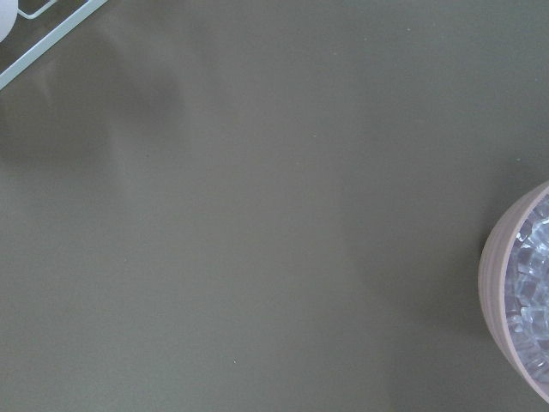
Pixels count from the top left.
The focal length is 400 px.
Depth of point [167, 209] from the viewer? 14.5 in
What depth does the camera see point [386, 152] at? 14.7 in
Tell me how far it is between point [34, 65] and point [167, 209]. 7.2 in
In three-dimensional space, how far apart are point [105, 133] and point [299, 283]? 8.9 in
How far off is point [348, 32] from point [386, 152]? 4.7 in
